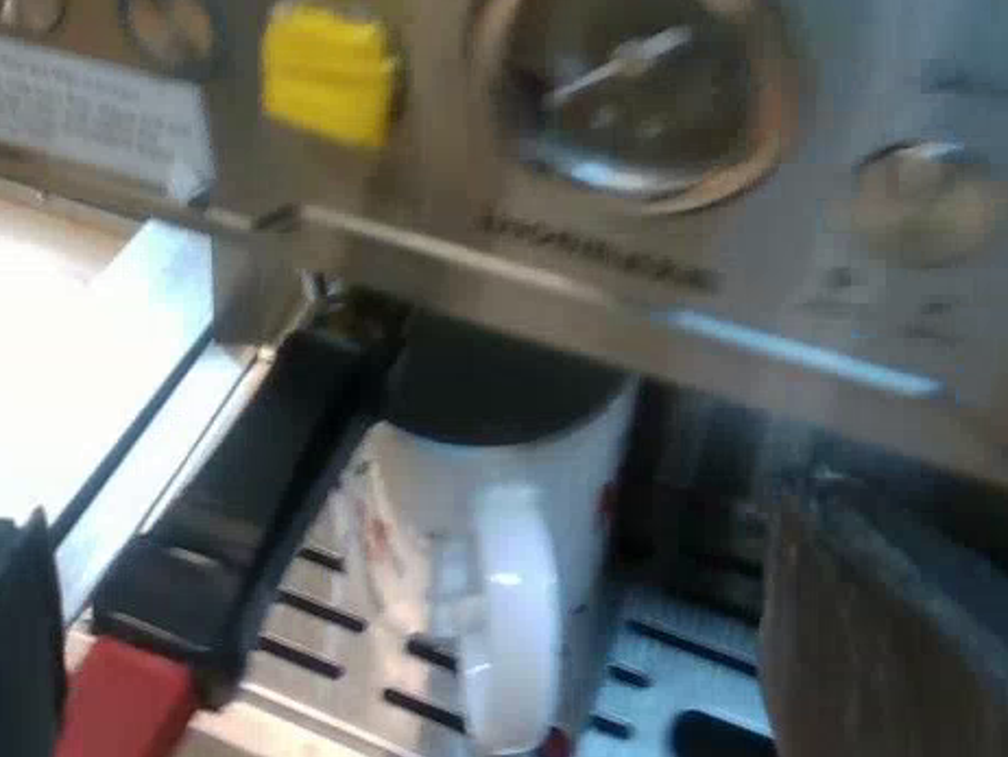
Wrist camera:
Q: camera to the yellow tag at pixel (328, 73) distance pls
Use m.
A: About 0.201 m.
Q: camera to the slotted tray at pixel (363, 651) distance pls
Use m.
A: About 0.382 m.
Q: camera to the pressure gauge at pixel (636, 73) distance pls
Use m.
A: About 0.187 m.
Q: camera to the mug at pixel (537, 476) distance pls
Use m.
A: About 0.314 m.
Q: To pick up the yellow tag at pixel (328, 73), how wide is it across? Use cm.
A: About 2.3 cm.
